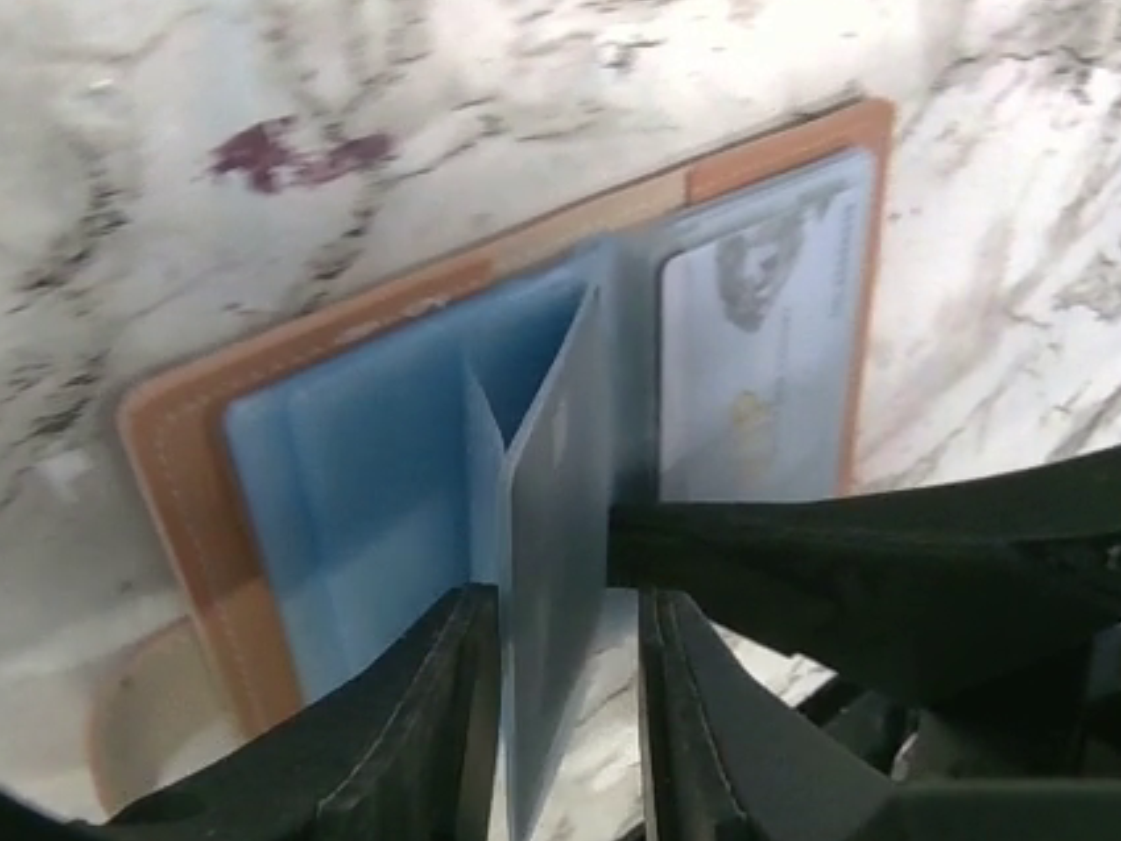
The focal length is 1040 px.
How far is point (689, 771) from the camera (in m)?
0.08
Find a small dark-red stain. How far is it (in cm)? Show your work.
Pixel: (265, 154)
Edges: (208, 168), (385, 135)
Apparent span = sqrt((385 - 208)^2 + (168 - 135)^2) = 180 px
Actual span ≈ 2.4 cm
Depth = focal length * actual span / apparent span = 1040 * 2.4 / 180 = 13.9 cm
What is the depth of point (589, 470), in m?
0.19
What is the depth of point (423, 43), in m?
0.14
